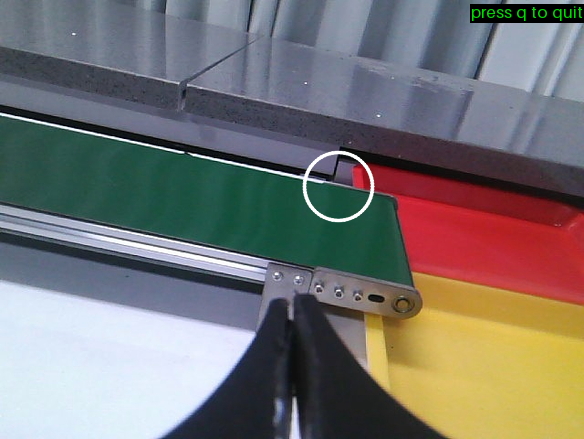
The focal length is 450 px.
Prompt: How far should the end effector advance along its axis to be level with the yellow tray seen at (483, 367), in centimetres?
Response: roughly 19.7 cm

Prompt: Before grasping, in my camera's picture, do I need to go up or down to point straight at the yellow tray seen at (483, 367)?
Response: down

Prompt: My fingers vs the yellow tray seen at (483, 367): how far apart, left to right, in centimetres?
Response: 15.1 cm to the right

